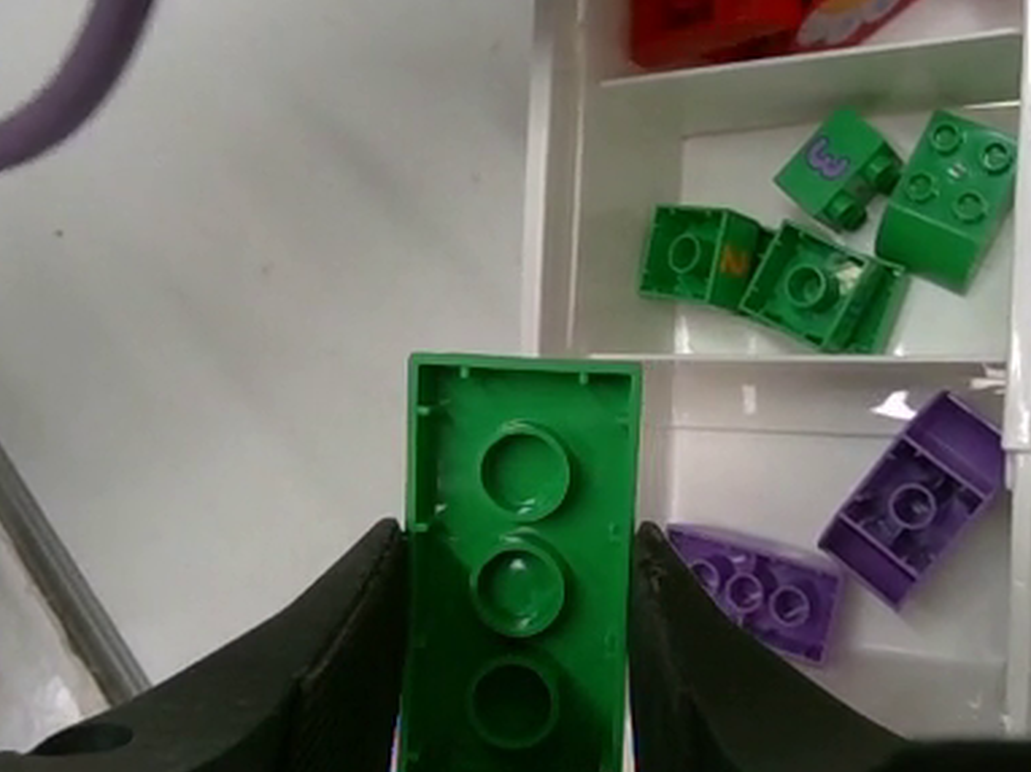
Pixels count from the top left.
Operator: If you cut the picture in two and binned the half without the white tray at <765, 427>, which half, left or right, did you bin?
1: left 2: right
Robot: 1
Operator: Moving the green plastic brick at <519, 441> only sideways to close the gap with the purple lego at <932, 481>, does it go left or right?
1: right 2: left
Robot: 1
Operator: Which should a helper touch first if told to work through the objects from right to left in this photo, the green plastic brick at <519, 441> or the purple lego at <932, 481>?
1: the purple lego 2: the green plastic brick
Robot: 1
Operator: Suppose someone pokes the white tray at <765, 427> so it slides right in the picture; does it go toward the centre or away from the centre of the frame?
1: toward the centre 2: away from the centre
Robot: 2
